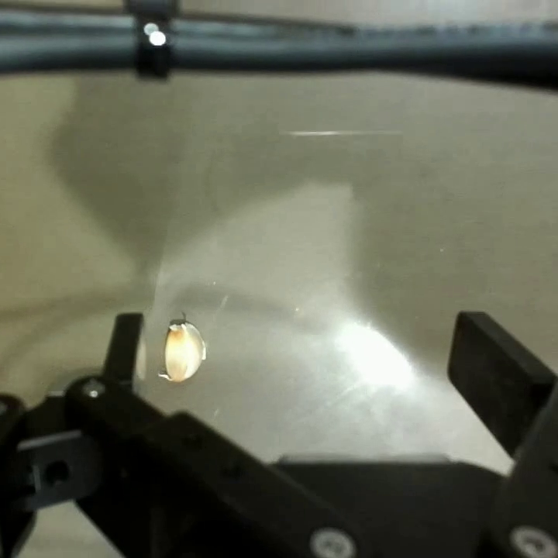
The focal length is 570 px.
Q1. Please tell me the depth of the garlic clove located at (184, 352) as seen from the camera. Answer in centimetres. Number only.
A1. 29.1

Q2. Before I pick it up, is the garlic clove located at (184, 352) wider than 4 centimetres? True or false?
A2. false

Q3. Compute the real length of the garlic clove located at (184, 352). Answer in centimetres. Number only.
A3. 3.2

